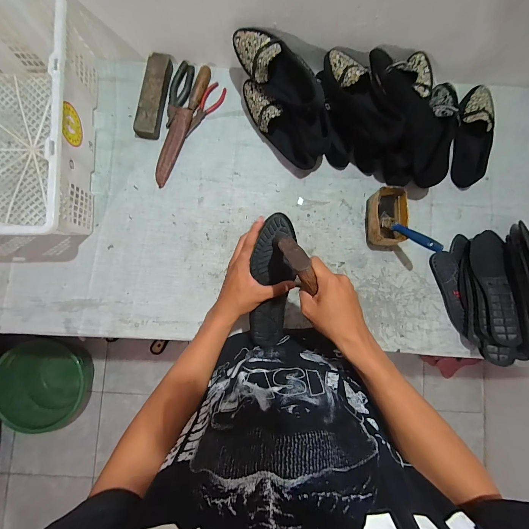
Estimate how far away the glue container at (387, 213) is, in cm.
61.5
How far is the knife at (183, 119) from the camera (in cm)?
64.8
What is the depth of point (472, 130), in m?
0.619
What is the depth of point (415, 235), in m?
0.564
